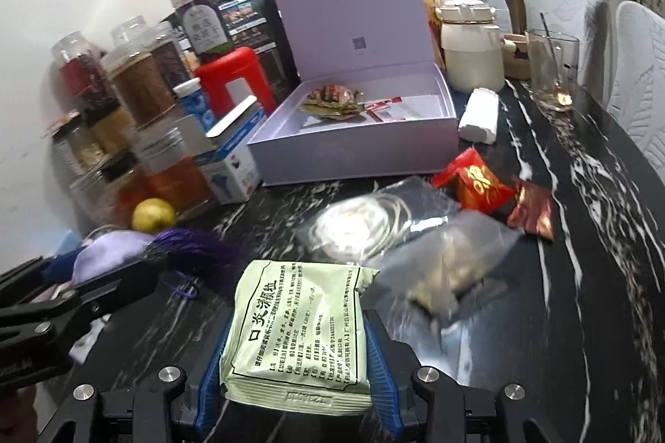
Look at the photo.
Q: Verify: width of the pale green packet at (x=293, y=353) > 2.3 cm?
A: Yes
